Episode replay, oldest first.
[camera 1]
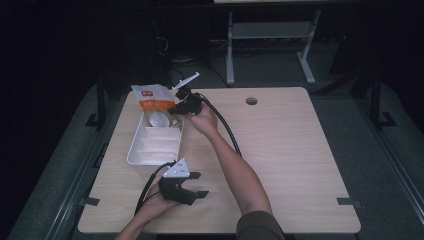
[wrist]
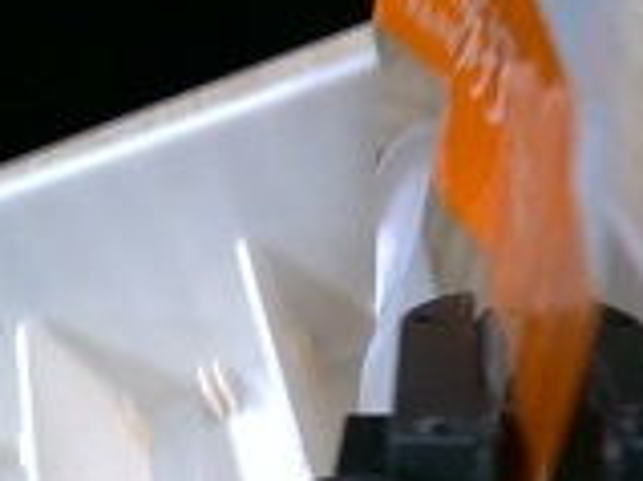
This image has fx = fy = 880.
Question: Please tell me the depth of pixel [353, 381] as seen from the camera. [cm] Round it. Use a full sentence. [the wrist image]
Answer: From the look of it, pixel [353, 381] is 25 centimeters from the camera.

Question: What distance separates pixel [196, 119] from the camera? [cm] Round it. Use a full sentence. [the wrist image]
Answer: The distance between the camera and pixel [196, 119] comes out to 19 centimeters.

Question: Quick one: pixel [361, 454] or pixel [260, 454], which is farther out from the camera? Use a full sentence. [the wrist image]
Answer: Out of pixel [260, 454] and pixel [361, 454], the one further from the camera is pixel [260, 454].

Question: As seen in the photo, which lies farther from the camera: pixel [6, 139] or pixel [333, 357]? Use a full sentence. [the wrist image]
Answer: Depth comparison of pixel [6, 139] and pixel [333, 357]: the farther is pixel [6, 139].

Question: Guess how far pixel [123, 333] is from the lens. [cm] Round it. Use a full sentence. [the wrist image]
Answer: Looking through the camera, pixel [123, 333] is about 22 centimeters away.

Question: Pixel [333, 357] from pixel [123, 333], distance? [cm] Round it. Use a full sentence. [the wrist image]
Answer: Taking depth into account, pixel [333, 357] and pixel [123, 333] are 6 centimeters apart.

